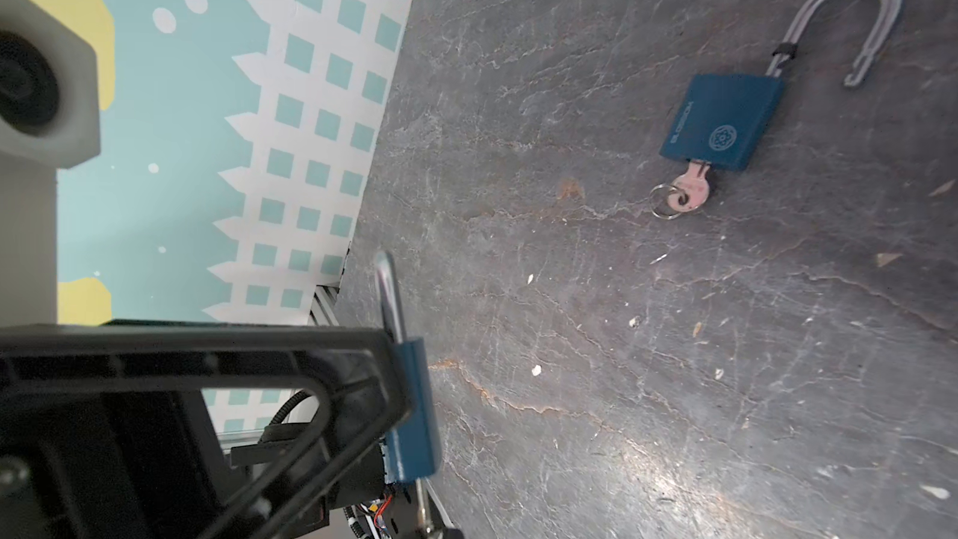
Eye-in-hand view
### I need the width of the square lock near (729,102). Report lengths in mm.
Best guess: 37 mm.

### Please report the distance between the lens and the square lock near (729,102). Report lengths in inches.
Around 7.0 in.

